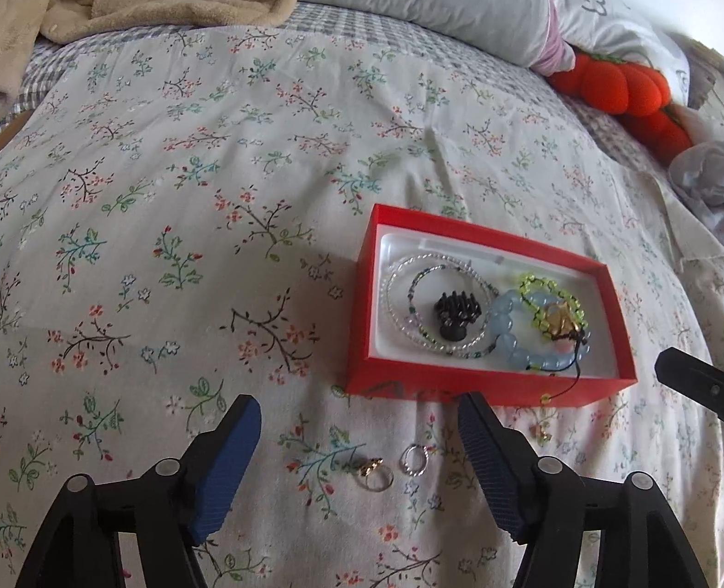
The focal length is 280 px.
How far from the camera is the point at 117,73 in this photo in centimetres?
30.5

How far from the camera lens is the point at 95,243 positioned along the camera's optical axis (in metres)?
0.185

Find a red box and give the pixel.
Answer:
[490, 386]

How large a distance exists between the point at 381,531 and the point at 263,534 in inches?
2.47

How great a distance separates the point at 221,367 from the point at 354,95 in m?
0.333

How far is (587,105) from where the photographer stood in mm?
586

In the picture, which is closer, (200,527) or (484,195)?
(200,527)

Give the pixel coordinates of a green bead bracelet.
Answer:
(534, 280)

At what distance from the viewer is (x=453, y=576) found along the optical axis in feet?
0.448

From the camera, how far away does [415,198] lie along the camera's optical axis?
269 mm

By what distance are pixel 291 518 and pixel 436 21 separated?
78.5 cm

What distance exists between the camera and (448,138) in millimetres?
360

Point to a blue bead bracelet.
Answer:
[506, 335]

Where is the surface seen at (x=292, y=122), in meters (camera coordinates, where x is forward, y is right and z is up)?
(0.319, -0.073, 0.181)

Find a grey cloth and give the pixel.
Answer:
(702, 175)

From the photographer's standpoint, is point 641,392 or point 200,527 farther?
point 641,392

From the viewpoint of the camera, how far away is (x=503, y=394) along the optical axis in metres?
0.171

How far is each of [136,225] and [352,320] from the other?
6.70 inches

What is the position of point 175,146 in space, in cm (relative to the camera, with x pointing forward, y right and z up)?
(25.0, -16.7, 13.4)

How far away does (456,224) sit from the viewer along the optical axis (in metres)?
0.192

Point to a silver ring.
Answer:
(414,460)

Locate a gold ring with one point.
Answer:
[370, 468]
